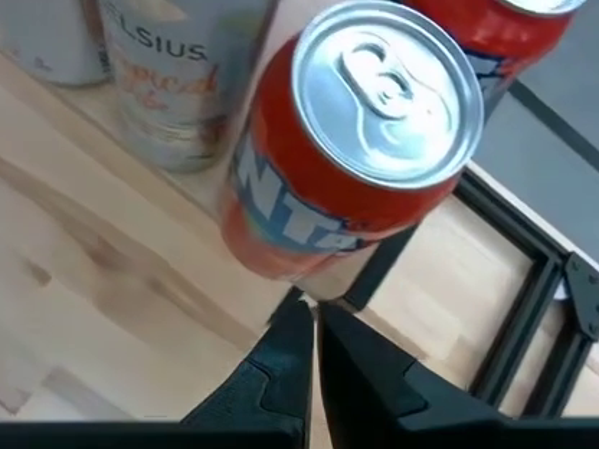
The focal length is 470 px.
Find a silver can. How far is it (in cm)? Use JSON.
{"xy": [49, 25], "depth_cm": 17.7}
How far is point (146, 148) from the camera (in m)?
0.210
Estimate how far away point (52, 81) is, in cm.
21.7
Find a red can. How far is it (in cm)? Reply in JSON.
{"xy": [360, 140], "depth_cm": 11.7}
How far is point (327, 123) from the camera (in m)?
0.117
